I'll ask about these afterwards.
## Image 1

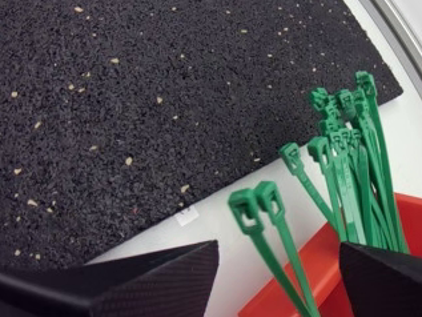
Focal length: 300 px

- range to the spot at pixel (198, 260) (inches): 4
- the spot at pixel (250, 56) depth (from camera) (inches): 9
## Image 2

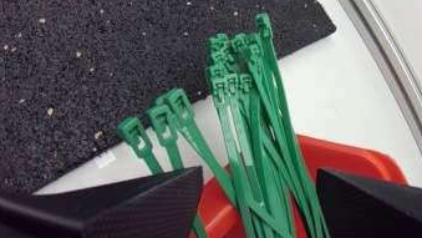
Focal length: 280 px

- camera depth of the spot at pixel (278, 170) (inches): 6
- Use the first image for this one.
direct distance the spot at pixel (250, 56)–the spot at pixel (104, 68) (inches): 5
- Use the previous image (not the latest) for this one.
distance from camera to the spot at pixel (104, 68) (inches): 8
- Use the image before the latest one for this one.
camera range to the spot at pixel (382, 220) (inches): 6
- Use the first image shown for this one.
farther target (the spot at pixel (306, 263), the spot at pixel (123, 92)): spot at pixel (123, 92)
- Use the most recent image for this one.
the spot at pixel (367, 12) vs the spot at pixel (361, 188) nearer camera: spot at pixel (361, 188)
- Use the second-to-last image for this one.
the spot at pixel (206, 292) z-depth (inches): 4
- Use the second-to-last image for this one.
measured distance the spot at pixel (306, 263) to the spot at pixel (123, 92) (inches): 6
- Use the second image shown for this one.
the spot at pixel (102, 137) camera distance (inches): 7
